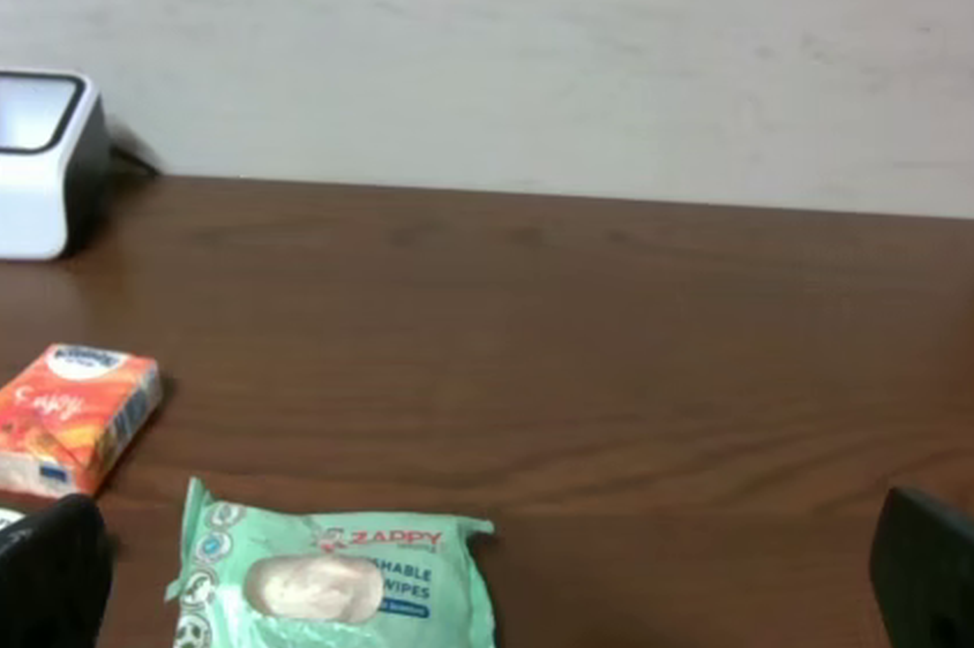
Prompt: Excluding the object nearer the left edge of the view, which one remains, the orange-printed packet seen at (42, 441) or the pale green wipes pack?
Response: the pale green wipes pack

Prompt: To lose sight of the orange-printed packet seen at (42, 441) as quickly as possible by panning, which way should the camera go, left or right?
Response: right

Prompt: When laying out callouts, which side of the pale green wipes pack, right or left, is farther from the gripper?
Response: left

